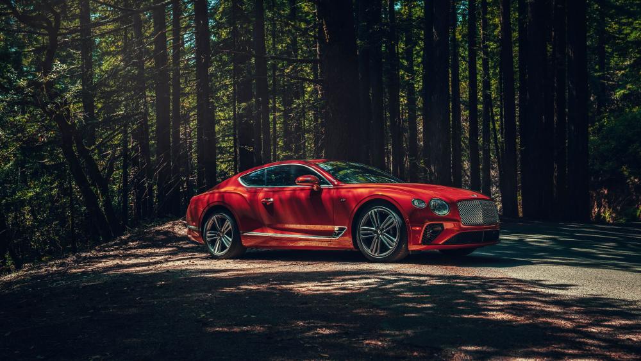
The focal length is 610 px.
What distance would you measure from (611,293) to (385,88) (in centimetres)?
2554

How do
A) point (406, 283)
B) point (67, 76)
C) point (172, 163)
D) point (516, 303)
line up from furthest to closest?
point (172, 163), point (67, 76), point (406, 283), point (516, 303)

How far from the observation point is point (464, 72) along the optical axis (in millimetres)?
42750

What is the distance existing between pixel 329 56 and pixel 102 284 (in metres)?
7.68

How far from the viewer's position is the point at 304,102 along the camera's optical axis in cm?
2022

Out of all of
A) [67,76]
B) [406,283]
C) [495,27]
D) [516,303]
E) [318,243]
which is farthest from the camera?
[495,27]

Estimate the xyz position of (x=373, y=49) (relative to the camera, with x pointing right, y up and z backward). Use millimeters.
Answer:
(2135, 5279, -24469)

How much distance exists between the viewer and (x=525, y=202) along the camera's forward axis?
22391 mm

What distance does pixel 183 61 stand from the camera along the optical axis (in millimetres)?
18547

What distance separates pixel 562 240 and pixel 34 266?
11.3m

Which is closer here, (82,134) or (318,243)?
(318,243)

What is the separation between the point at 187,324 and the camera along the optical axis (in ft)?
17.3

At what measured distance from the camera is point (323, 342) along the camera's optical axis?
4496mm

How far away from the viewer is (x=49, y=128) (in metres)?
18.0

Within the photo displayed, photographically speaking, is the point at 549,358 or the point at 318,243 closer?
the point at 549,358

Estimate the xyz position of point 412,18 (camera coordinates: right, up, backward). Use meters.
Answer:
(4.42, 7.77, -29.14)

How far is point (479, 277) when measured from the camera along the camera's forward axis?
7.12 m

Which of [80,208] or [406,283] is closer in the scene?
[406,283]

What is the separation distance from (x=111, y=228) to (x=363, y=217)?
1261cm

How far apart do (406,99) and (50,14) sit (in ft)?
66.1

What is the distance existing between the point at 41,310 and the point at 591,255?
27.3 ft

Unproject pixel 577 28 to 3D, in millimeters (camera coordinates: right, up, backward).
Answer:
(8857, 5228, -20859)

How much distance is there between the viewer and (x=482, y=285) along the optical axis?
21.5 ft
